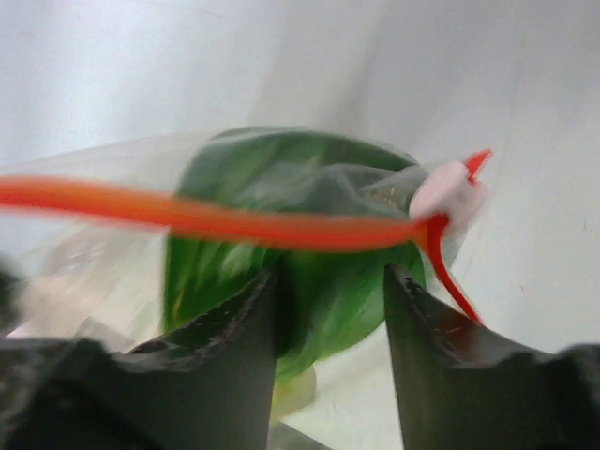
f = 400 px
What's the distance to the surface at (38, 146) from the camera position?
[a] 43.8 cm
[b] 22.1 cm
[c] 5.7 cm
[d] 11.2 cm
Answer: [a] 43.8 cm
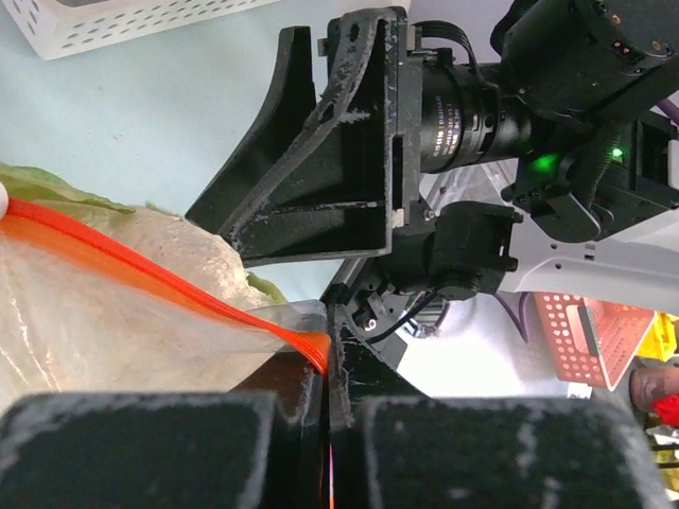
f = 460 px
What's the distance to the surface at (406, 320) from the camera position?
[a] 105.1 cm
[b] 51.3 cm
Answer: [b] 51.3 cm
